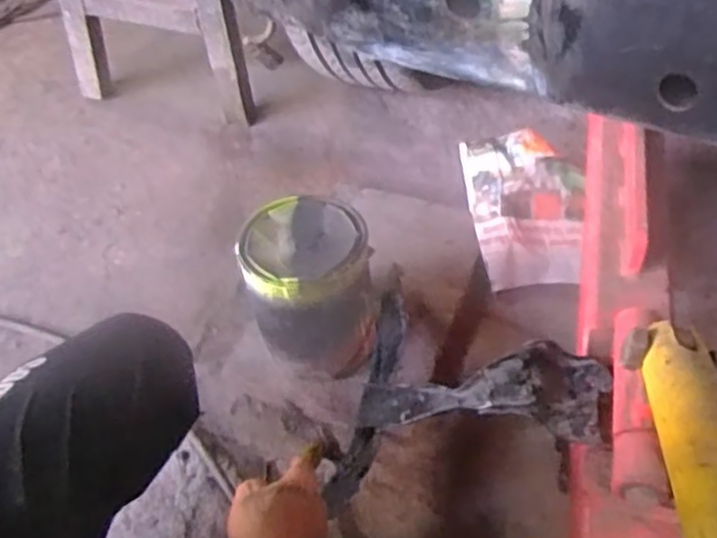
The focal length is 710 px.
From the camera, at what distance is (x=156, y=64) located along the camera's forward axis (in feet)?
5.094

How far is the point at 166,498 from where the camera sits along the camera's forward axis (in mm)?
925

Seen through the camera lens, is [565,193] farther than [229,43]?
No

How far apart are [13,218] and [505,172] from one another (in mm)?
855

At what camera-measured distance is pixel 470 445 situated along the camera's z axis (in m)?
0.928

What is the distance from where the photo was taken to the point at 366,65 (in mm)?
1264

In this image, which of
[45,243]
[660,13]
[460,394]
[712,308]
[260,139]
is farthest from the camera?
[260,139]

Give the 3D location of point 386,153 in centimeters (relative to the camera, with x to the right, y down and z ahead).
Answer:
(5.2, -21.8, 134.1)

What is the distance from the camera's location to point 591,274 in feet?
2.866

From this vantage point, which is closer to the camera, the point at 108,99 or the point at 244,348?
the point at 244,348

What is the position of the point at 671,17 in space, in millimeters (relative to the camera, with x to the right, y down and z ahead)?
(150, -121, 343)

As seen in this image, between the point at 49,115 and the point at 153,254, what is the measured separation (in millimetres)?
485

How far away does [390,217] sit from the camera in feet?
3.905

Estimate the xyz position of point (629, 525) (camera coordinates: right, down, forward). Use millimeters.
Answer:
(247, 234, 651)

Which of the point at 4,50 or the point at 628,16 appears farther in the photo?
the point at 4,50

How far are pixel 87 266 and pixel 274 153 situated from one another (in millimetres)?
402

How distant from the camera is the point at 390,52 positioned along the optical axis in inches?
18.24

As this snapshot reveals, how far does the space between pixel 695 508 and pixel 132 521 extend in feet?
2.340

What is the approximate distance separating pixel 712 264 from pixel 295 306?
0.647 meters

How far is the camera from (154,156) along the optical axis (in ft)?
4.411

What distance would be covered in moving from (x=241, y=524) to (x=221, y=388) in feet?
1.539

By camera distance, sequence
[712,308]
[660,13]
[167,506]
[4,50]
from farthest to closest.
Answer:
1. [4,50]
2. [712,308]
3. [167,506]
4. [660,13]

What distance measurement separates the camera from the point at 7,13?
170.3 centimetres
